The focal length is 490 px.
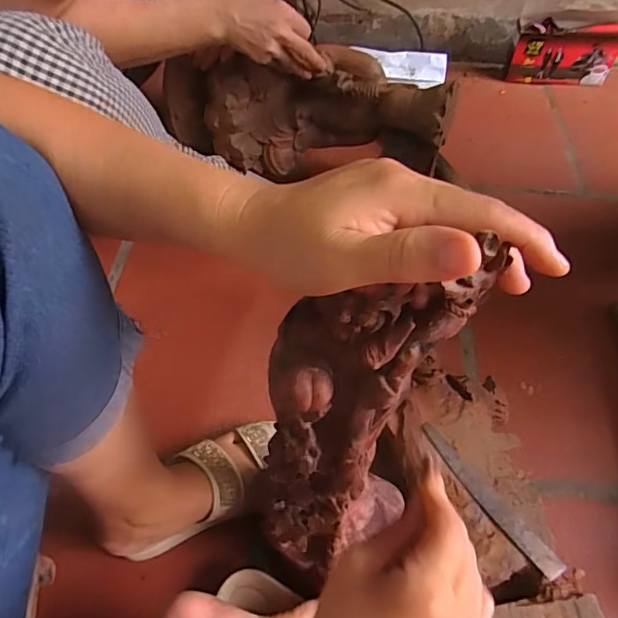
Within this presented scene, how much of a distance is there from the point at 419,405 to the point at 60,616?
419 mm

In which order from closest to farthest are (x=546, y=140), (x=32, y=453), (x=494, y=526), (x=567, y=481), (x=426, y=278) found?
(x=426, y=278) → (x=32, y=453) → (x=494, y=526) → (x=567, y=481) → (x=546, y=140)

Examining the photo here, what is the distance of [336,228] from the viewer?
0.20 metres

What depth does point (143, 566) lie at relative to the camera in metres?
0.52

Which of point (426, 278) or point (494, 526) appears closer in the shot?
point (426, 278)

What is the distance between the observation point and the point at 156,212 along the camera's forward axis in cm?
24.5

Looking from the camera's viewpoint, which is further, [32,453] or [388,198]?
[32,453]

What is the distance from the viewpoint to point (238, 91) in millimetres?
678

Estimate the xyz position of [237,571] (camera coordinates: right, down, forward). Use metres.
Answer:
(-0.071, 0.261, 0.491)

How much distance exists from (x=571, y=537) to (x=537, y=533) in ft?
0.40

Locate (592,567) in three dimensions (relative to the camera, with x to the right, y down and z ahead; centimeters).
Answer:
(30.5, 27.8, 51.9)

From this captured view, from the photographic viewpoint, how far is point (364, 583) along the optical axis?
249 millimetres

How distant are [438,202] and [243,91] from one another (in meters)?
0.56

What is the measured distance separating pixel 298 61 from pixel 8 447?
0.55 meters

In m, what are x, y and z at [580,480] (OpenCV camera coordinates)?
(0.323, 0.203, 0.573)

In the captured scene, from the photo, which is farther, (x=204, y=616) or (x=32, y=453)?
(x=204, y=616)

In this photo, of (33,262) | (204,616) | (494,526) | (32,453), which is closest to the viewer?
(33,262)

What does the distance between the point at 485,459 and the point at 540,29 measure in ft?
2.85

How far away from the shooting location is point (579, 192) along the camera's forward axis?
0.85 metres

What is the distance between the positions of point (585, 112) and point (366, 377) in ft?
3.11

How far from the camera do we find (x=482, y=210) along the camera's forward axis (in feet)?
0.66

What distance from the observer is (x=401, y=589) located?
0.774 feet

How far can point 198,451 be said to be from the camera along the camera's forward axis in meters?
0.52
